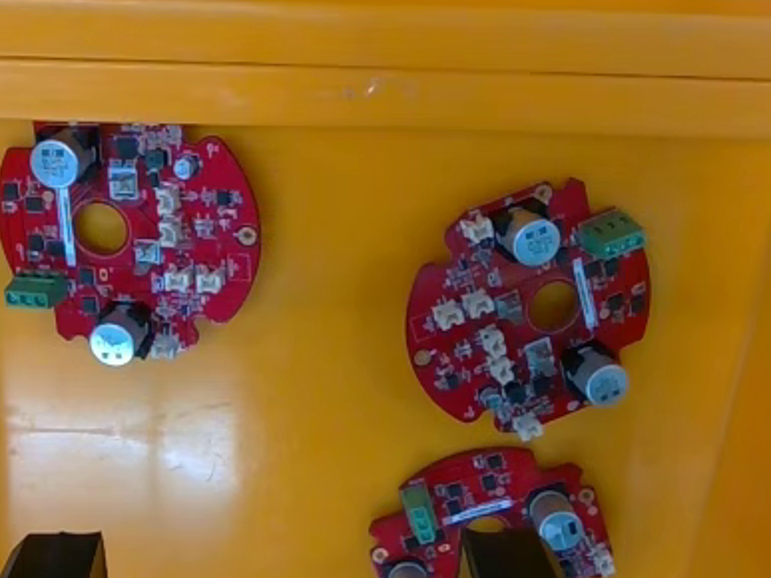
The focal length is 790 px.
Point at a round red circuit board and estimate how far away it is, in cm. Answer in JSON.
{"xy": [188, 248], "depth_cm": 25.8}
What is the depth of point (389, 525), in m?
0.307
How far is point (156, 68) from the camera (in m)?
0.189
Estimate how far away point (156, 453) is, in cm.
30.1
